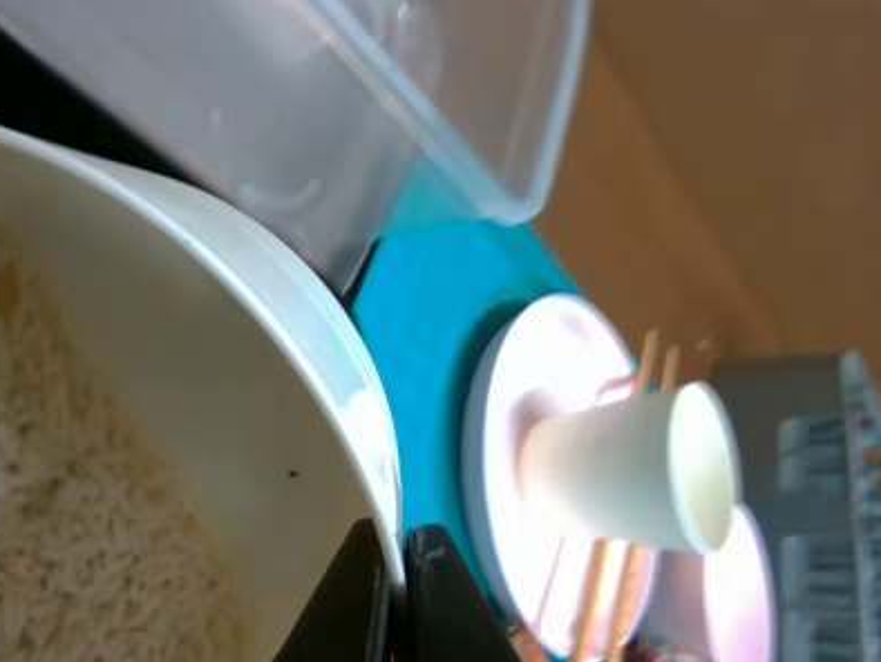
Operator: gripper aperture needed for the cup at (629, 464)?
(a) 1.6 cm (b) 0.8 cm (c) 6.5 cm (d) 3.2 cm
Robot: (c) 6.5 cm
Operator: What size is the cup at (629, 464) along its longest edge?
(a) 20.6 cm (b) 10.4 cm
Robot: (b) 10.4 cm
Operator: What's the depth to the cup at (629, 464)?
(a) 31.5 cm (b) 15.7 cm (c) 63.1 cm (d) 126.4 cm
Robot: (a) 31.5 cm
